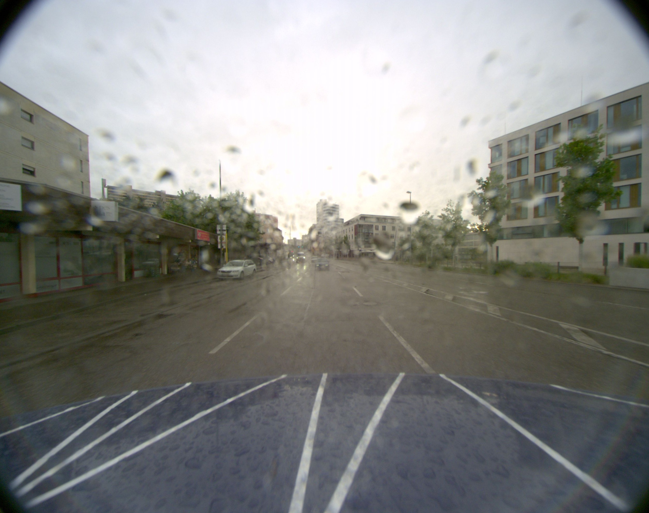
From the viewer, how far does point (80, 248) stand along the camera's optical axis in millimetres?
11360

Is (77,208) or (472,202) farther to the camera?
(472,202)

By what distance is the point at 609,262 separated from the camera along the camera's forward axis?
2773cm

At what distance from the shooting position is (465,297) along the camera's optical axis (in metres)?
8.51

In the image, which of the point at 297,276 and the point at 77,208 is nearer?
the point at 77,208

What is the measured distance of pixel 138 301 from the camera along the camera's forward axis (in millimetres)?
9193

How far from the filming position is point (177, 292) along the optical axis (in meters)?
11.4

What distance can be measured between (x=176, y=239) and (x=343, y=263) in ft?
88.0

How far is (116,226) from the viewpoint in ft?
35.0

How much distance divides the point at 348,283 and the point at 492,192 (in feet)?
42.5

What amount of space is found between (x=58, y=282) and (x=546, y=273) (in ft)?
79.0

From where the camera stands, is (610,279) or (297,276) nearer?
(610,279)

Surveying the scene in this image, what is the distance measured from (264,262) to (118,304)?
31195 mm

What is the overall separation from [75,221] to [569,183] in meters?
21.2

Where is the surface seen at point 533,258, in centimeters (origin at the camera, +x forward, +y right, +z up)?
(3350, 3060, 15)

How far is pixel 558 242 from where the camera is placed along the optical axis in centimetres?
3130

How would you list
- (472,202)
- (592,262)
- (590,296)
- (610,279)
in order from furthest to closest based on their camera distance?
(592,262), (472,202), (610,279), (590,296)

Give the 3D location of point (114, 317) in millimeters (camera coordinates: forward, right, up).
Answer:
(6900, -6409, -1777)

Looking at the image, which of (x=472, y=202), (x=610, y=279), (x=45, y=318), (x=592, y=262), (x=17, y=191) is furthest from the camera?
(x=592, y=262)

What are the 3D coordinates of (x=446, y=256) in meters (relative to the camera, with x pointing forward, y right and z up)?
(55.44, 29.29, 0.63)

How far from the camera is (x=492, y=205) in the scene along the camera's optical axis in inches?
660

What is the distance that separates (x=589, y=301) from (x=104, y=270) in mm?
21915

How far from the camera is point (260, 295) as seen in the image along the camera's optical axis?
1071cm
